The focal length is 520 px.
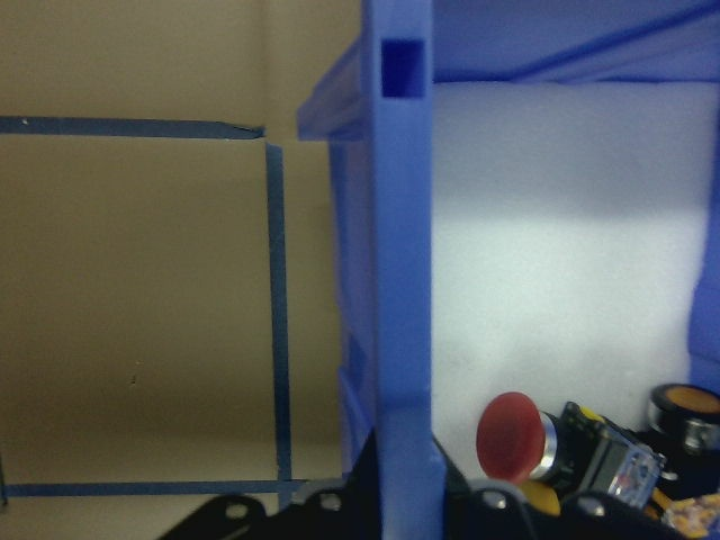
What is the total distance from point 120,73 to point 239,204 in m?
0.099

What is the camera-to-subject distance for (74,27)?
11.51 inches

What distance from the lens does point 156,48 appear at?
29.7 cm

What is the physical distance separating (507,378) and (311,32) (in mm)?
223

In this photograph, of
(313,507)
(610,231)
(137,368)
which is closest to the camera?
(313,507)

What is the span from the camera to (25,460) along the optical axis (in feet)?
1.144

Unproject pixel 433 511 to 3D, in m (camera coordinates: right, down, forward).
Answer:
(0.015, 0.052, 0.111)

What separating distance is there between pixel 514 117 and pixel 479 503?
0.185 m

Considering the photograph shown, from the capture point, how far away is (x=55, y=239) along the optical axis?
0.317 metres

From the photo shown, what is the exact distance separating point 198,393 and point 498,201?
22.8 centimetres

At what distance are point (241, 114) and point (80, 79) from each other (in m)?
0.093

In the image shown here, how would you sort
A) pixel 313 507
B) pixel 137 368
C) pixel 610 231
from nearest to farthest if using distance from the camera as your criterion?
pixel 313 507 < pixel 610 231 < pixel 137 368

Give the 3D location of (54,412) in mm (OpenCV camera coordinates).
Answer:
(-204, 94, 342)

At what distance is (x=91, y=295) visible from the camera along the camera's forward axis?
12.81 inches

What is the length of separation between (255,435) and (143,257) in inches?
5.48

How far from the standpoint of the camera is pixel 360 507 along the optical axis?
0.353ft

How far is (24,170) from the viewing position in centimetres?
30.7

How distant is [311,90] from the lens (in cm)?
30.4

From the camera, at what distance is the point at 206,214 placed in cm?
31.5

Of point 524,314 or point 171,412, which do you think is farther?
point 171,412

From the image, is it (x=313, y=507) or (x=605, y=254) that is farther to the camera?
(x=605, y=254)

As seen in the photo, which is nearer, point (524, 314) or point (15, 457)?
point (524, 314)

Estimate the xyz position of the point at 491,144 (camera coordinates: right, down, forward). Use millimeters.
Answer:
(60, -59, 247)
